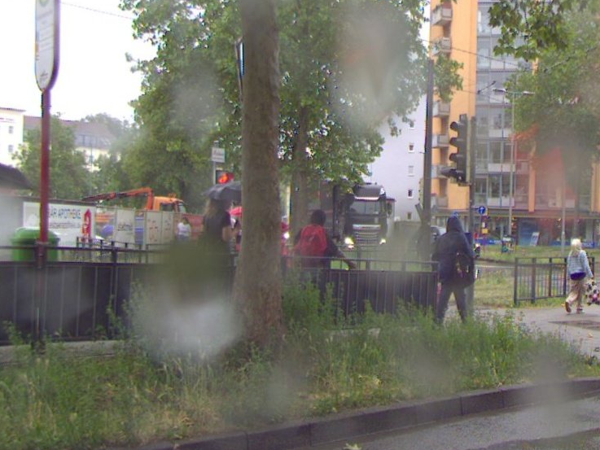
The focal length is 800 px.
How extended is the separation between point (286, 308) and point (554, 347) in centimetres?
315

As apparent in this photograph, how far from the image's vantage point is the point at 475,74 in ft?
222

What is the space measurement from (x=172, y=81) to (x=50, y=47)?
20.8 metres

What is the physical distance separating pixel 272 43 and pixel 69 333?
10.6 feet

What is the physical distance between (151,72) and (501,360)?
71.0ft

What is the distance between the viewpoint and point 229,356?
22.1 feet

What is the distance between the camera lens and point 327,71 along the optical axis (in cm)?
3130

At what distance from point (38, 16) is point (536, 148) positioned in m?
51.4

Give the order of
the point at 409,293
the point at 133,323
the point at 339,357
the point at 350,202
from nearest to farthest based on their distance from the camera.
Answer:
the point at 133,323
the point at 339,357
the point at 409,293
the point at 350,202

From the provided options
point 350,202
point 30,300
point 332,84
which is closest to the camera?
point 30,300

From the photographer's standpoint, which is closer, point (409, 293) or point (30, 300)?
point (30, 300)

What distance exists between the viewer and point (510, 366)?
784 cm

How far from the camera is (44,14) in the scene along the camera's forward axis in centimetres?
750

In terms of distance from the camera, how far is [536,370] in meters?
7.77

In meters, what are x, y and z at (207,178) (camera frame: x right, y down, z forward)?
(-1.07, -0.53, 9.55)

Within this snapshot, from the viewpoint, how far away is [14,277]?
7.41m

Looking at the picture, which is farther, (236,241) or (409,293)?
(409,293)

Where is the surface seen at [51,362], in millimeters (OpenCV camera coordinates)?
(-2017, 1087, 6736)

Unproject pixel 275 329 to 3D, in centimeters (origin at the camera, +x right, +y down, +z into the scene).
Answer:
(-20, 88, 703)

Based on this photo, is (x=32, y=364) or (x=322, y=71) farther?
(x=322, y=71)

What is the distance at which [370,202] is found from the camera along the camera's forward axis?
1777 inches

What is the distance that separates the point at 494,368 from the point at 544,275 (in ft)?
34.7

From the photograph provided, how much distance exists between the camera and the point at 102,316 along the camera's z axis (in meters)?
7.81
